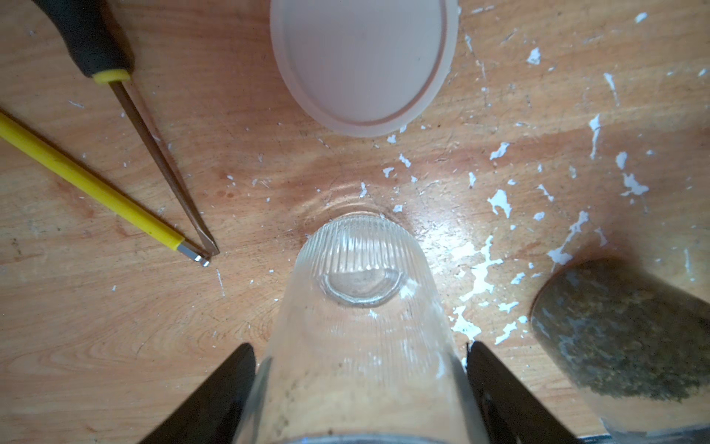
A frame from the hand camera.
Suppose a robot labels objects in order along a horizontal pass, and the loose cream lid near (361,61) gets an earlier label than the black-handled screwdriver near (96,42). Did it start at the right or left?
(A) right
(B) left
(A) right
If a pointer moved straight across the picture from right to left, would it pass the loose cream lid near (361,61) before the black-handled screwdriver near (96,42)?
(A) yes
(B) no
(A) yes
